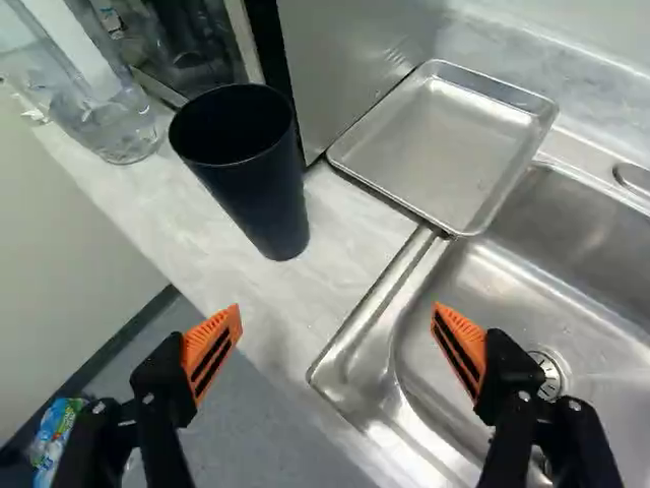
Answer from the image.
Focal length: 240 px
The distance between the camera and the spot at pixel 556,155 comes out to 14.3 inches.
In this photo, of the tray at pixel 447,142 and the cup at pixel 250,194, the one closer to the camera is the cup.
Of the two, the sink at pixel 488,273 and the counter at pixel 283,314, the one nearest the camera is the counter.
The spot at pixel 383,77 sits 14.1 inches from the camera.
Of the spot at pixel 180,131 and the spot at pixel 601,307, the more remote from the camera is the spot at pixel 601,307.
